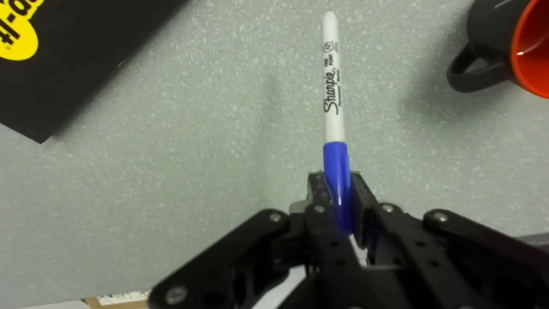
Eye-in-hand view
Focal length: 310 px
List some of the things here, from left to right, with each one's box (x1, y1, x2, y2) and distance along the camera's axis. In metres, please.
black box: [0, 0, 185, 143], 0.290 m
black mug: [446, 0, 549, 98], 0.198 m

